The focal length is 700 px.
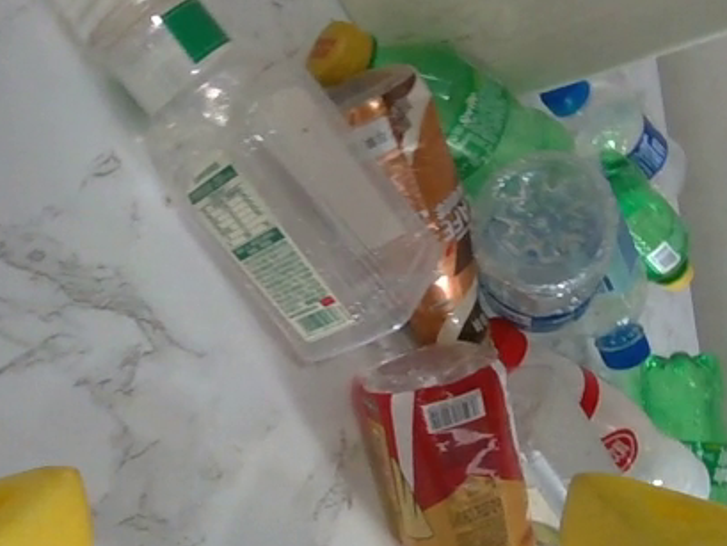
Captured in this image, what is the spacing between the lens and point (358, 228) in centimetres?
24.7

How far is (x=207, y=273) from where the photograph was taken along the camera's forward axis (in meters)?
0.270

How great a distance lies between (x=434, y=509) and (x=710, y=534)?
221mm

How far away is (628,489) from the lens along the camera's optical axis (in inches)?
3.39

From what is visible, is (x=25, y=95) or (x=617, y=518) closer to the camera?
(x=617, y=518)

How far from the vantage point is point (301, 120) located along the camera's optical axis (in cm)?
24.1

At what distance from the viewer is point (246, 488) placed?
264 mm

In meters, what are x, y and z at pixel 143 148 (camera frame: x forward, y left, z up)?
(0.259, 0.083, 0.047)

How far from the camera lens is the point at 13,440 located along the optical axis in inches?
7.97

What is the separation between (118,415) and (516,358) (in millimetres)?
218

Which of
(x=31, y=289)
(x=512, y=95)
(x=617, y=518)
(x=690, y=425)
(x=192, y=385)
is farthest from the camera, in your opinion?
(x=690, y=425)

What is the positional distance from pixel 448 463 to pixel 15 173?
0.193 metres

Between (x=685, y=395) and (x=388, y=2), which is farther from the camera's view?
(x=685, y=395)

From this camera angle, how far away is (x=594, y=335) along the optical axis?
492mm

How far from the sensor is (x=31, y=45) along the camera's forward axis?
0.762 ft

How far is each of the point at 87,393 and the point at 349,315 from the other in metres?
0.092

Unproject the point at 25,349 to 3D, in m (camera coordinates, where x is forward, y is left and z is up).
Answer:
(0.211, 0.106, -0.024)
